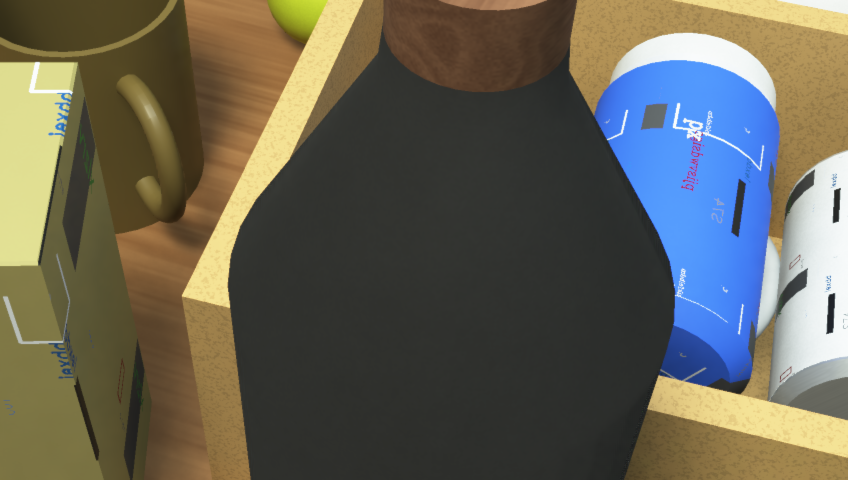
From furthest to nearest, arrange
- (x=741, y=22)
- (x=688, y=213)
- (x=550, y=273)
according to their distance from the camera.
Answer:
(x=741, y=22), (x=688, y=213), (x=550, y=273)

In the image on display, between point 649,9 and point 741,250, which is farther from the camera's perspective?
point 649,9

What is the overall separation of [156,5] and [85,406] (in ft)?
0.766

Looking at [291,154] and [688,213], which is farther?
[291,154]

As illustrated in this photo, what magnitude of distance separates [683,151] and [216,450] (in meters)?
0.193

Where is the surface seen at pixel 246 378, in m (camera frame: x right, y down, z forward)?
(-0.034, 0.027, 0.243)

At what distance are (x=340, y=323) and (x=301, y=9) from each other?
407 mm

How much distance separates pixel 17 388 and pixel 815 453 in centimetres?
22.6

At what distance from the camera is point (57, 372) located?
350mm

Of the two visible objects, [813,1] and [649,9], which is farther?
[813,1]

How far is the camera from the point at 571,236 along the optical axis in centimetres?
21.2

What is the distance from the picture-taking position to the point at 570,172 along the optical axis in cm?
20.9

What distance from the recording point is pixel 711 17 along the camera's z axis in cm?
48.7

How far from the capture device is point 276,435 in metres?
0.242

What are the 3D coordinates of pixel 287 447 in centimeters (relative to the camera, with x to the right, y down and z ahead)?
(-2.6, 3.9, 24.0)

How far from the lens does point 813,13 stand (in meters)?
0.484

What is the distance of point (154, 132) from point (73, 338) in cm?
14.5

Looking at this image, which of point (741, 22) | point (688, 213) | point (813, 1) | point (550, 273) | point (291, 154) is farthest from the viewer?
point (813, 1)

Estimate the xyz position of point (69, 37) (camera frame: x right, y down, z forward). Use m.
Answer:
(-0.159, -0.091, 0.566)

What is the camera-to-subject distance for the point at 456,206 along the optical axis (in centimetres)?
20.3

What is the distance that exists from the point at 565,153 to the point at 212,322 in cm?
20.7

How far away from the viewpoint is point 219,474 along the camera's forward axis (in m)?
0.464

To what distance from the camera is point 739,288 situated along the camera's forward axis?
0.387 metres
